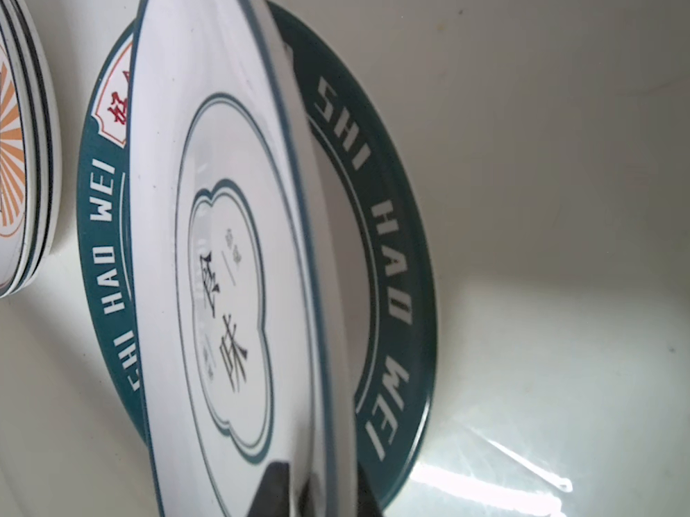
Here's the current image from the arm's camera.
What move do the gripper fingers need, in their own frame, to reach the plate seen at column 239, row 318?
2.0 cm left, 0.1 cm up and 4.8 cm forward.
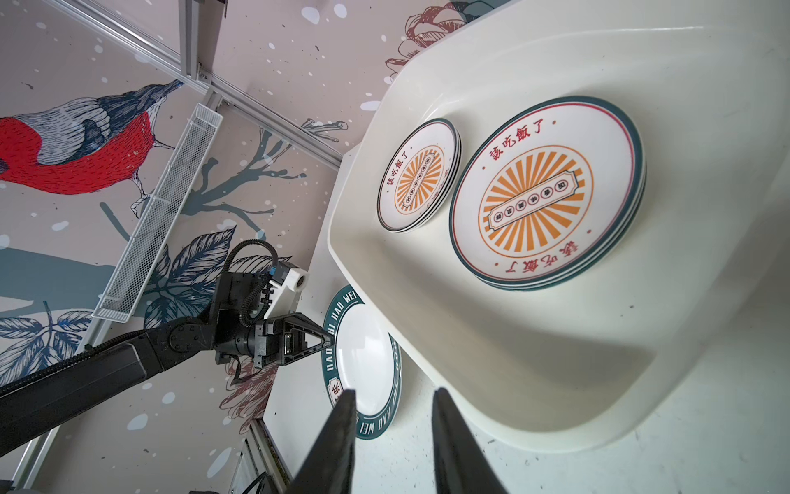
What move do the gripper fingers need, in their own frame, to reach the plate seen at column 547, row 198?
14.7 cm right, 0.6 cm up and 18.6 cm forward.
